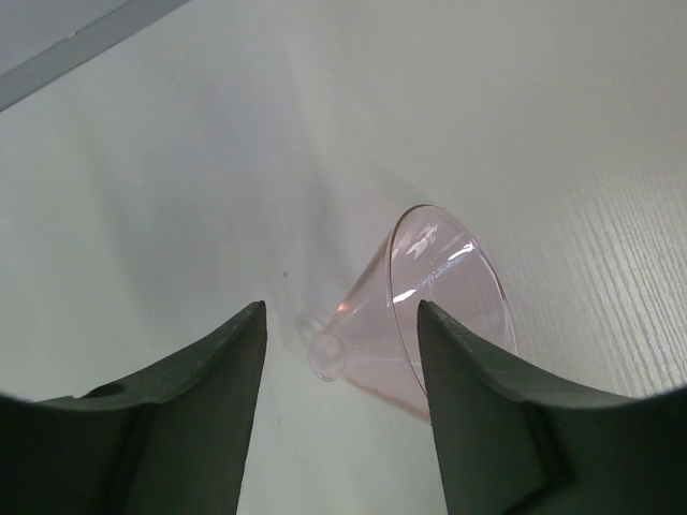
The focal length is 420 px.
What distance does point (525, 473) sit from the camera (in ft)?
0.208

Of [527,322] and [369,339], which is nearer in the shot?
[527,322]

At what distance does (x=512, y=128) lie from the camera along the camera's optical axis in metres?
0.230

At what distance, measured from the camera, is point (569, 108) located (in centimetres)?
22.3

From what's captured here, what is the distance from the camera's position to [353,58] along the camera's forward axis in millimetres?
243

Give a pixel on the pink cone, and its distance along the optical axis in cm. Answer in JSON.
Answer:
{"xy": [440, 291], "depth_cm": 25.1}

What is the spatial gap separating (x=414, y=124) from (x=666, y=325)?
0.582 feet

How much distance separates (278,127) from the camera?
0.846 feet

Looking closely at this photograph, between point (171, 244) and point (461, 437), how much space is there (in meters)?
0.246

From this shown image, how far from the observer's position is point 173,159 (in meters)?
0.276

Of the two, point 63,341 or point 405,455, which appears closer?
point 405,455

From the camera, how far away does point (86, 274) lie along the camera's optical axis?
304mm

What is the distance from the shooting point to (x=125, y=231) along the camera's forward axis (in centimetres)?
29.2

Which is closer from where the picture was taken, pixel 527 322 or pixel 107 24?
pixel 527 322

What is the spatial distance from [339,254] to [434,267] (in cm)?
5.8

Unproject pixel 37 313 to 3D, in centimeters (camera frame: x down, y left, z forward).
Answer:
(4.1, 23.9, 32.0)

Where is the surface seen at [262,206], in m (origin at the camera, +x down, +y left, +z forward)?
(-0.035, 0.054, 0.268)

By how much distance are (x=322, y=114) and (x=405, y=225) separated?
0.083 meters
